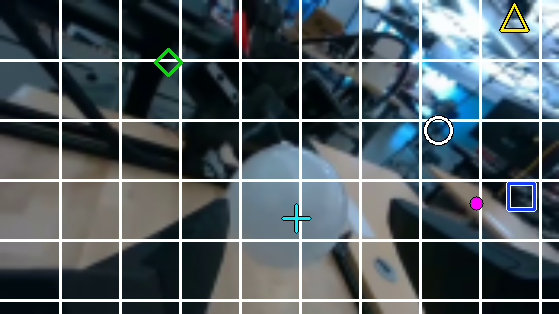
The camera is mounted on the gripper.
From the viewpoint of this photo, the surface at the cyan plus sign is 14 cm away.
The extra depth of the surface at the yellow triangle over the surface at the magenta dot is 270 cm.
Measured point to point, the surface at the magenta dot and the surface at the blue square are 94 cm apart.
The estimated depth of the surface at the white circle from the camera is 448 cm.
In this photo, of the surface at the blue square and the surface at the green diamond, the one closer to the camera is the surface at the green diamond.
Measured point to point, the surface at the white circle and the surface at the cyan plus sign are 501 cm apart.
